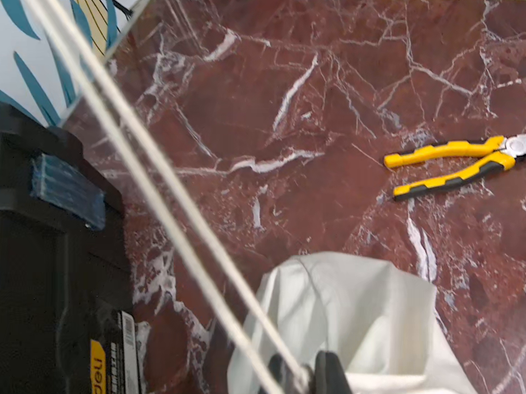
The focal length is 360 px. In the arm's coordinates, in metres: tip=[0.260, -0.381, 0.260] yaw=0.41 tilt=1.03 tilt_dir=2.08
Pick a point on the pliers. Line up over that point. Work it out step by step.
Pliers: pixel (499, 152)
Where the gripper would land: (303, 367)
Offset right in the image ≈ 0.166 m
Offset up in the image ≈ 0.195 m
Image right, in the arm's axes = (cos(yaw), sin(yaw)) = (cos(0.41), sin(0.41)) = (0.917, 0.399)
Image up, in the arm's axes = (-sin(yaw), cos(yaw)) = (-0.399, 0.917)
Move = offset right * image right + offset up * image up = 0.166 * (0.917, 0.399) + 0.195 * (-0.399, 0.917) = (0.074, 0.245) m
Goal = tip + move = (0.260, -0.381) + (0.074, 0.245) = (0.334, -0.136) m
Distance to move = sqrt(0.074^2 + 0.245^2) = 0.256 m
Lined up before moving (within 0.02 m)? 0.256 >= 0.02, so no
